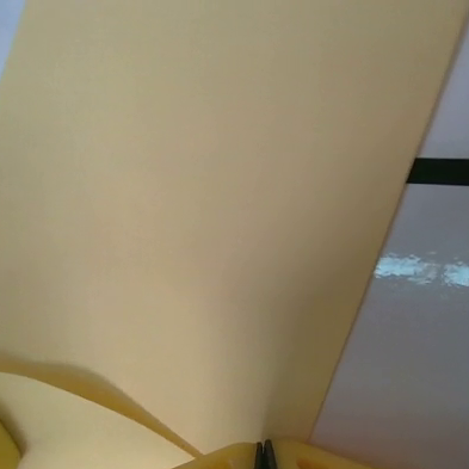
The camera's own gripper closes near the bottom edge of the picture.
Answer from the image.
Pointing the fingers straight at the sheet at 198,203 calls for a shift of 1 cm left and 5 cm up.
